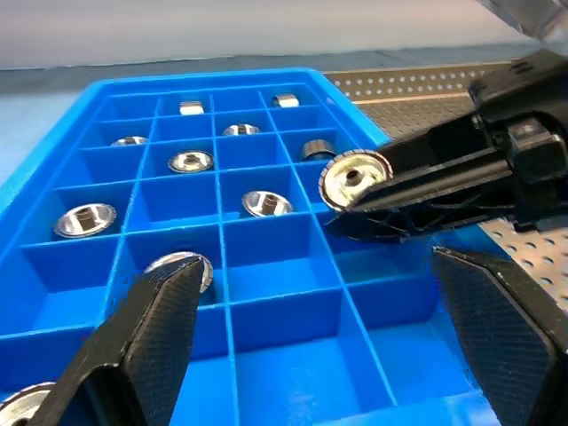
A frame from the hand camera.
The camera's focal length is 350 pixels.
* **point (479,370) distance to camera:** 0.080 m
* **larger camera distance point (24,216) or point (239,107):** point (239,107)
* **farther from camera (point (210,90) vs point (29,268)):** point (210,90)
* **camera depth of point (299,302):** 0.154 m
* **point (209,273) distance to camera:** 0.187 m
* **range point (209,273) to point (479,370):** 0.136 m
